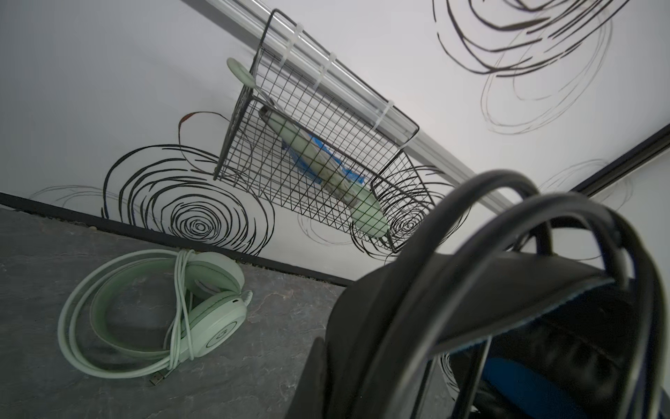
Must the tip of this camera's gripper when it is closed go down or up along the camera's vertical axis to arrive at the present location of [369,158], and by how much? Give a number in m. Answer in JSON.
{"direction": "up", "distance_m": 0.146}

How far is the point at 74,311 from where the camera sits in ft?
1.089

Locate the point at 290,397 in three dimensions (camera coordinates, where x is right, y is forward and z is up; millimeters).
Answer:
(-75, 423, -312)

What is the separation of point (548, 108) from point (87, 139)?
793mm

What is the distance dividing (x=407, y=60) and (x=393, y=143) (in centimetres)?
11.5

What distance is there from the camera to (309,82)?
31.9cm

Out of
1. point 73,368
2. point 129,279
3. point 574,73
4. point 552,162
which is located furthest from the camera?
point 552,162

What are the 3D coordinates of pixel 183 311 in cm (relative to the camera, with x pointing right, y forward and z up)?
(-21.8, 34.1, -13.4)

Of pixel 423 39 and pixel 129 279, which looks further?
pixel 129 279

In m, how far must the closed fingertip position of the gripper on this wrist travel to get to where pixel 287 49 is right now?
0.309

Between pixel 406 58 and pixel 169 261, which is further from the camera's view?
pixel 169 261

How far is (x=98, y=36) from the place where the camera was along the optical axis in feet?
0.951

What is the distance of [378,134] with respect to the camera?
0.398m

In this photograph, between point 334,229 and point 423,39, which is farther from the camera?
point 334,229

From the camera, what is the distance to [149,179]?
427 millimetres

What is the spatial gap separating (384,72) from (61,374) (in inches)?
22.72

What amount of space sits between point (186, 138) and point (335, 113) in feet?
0.830

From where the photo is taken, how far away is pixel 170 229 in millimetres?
499

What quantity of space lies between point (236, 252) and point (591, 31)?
2.453 ft

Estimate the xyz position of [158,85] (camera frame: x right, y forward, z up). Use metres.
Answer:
(-0.249, 0.335, 0.171)

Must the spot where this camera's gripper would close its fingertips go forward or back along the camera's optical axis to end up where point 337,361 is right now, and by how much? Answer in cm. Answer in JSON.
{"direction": "back", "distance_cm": 2.0}

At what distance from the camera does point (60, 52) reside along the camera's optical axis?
295 millimetres

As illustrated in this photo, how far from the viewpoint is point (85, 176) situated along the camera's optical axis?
0.401 meters

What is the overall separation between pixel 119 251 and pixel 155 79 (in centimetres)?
28.2

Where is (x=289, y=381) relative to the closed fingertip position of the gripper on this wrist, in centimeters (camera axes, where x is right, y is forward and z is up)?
(-8.0, 34.6, -24.5)

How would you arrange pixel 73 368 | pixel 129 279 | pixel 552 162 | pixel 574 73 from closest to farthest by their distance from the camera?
pixel 73 368, pixel 129 279, pixel 574 73, pixel 552 162

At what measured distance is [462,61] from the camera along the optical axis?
1.182 feet
